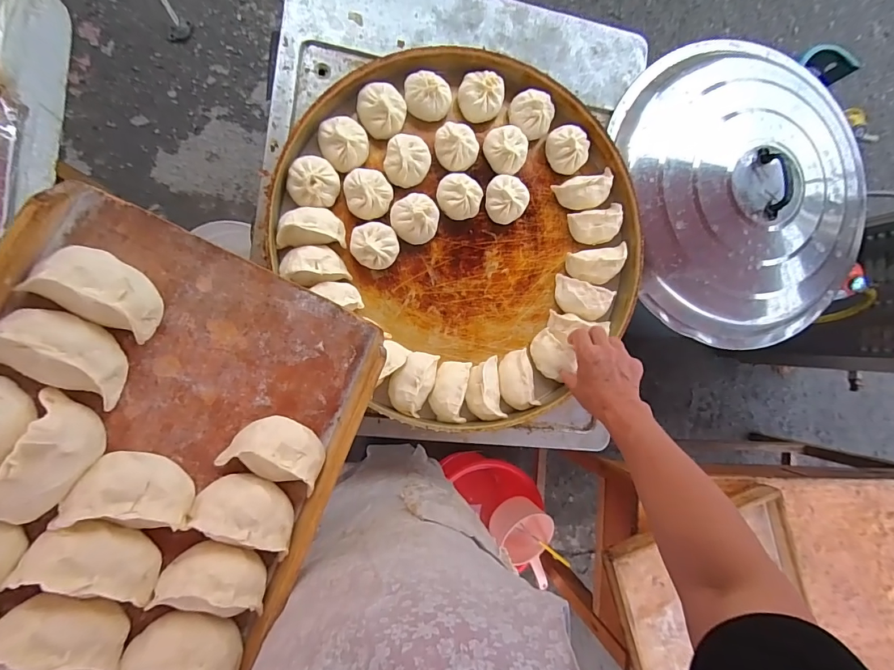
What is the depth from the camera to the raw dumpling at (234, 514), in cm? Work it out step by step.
Edge pixels: (194, 498), (293, 521)
Physical span parallel to the image plane: about 9.2 cm
Apparent span = sqrt((293 - 194)^2 + (521 - 498)^2) = 102 px
Focal length: about 410 px
Depth = focal length * physical span / apparent span = 410 * 9.2 / 102 = 37.0 cm
